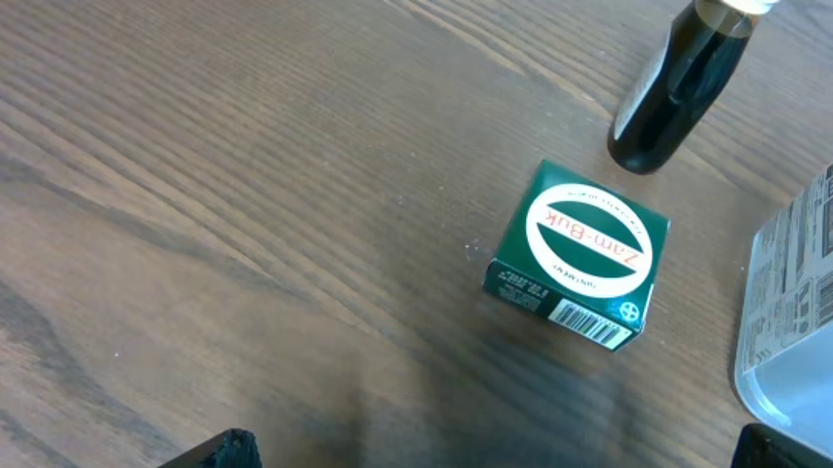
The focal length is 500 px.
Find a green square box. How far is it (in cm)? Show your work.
Position in the image: (576, 261)
Edges: (510, 222), (652, 289)
Apparent size = √((652 - 510)² + (289 - 222)²) = 157 px
True size ≈ 6.3 cm
Depth = focal length × true size / apparent size = 500 × 6.3 / 157 = 20.1 cm
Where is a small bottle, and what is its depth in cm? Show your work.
Position in the image: (688, 71)
Edges: (655, 55), (717, 95)
Apparent size = √((717 - 655)² + (95 - 55)²) = 74 px
True size ≈ 3.4 cm
Depth = focal length × true size / apparent size = 500 × 3.4 / 74 = 23.0 cm
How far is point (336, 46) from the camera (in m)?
0.26
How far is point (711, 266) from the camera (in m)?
0.25
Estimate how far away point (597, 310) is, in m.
0.19
